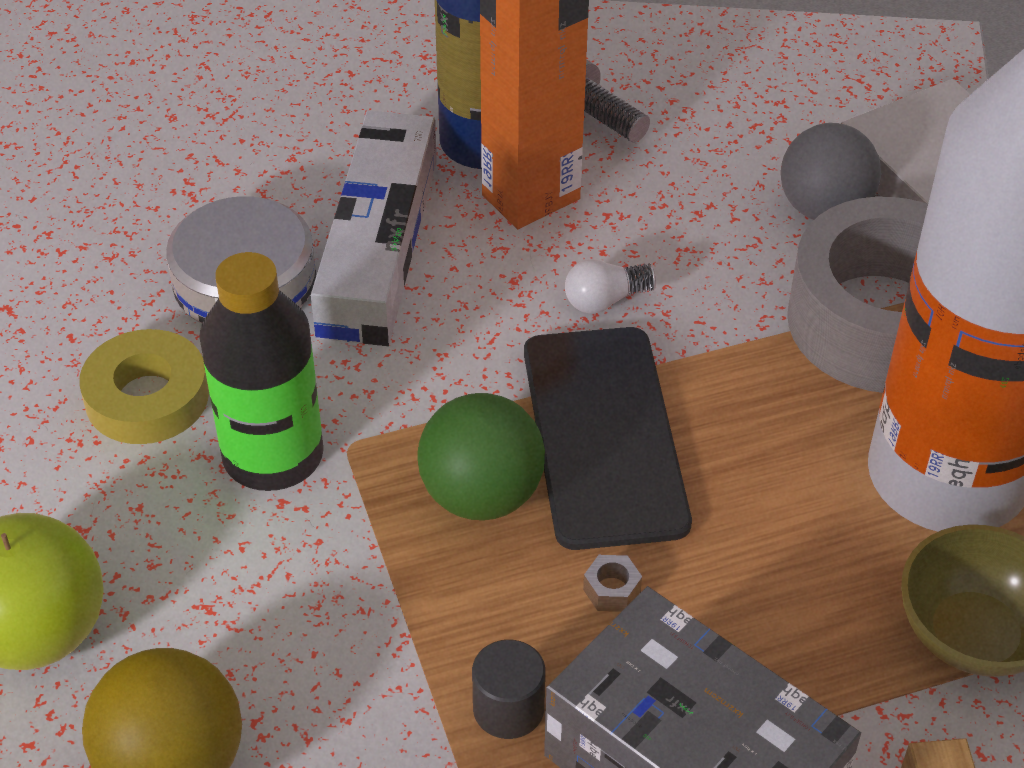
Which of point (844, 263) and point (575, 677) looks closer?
point (575, 677)

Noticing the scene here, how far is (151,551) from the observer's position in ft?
3.109

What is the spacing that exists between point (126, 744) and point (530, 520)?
0.840 feet

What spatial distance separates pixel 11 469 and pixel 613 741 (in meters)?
0.381

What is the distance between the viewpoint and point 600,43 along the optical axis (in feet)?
4.041

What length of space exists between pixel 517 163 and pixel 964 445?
0.321 metres

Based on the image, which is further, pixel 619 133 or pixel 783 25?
pixel 783 25

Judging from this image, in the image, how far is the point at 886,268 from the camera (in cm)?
107.7

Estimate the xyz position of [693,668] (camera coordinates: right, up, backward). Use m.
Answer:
(0.083, -0.130, -0.826)

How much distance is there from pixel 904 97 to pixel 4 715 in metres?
0.662

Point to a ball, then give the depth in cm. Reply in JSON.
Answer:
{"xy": [481, 456], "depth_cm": 91.3}

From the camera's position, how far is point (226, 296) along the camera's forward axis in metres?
0.885

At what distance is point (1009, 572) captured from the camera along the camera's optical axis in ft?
3.021

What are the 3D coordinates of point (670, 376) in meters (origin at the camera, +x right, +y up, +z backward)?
(0.090, 0.004, -1.028)

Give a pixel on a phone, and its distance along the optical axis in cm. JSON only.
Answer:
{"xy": [605, 439], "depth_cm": 98.7}

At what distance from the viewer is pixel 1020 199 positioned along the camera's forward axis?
30.82 inches

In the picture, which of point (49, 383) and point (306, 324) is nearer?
point (306, 324)

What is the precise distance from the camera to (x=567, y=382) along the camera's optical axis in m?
1.014

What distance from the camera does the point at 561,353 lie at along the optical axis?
102.9cm
